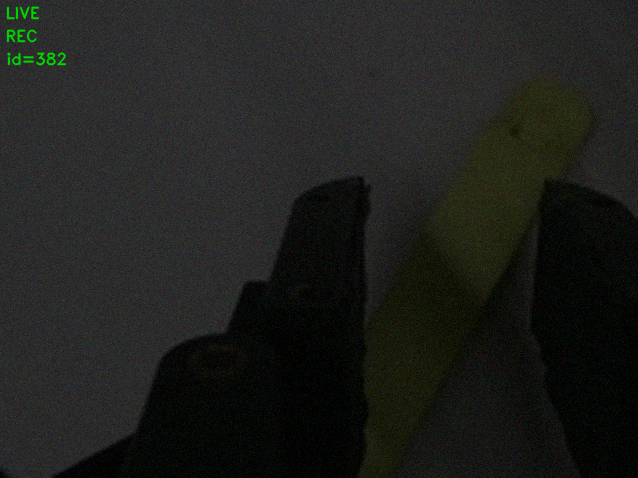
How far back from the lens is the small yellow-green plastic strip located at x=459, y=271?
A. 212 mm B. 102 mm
B
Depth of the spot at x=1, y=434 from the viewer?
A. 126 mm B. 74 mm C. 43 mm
A
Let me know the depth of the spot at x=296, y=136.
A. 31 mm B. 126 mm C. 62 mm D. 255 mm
B
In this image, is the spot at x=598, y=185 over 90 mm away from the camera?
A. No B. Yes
B
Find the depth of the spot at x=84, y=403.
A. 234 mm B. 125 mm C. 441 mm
B
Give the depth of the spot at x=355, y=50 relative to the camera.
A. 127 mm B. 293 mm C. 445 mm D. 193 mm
A
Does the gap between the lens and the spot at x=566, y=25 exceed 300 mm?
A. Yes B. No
B
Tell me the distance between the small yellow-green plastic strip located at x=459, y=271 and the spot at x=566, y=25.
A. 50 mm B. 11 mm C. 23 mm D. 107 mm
A
